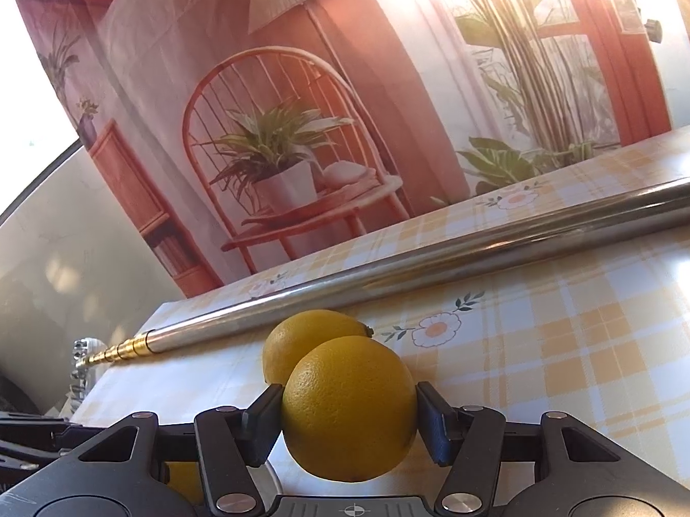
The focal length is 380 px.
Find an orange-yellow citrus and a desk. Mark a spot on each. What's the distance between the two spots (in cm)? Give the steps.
Orange-yellow citrus: pixel (349, 408), depth ≈ 11.6 cm
Desk: pixel (649, 352), depth ≈ 13.2 cm
Offset in the image plane ≈ 13.4 cm
Depth offset = 13.2 - 11.6 = 1.6 cm
Total distance = √(offset in the image plane² + depth offset²) = √(13.4² + 1.6²) = 13.5 cm
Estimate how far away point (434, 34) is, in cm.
46.6
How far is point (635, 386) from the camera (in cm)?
12.6
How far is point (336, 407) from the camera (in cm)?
11.7
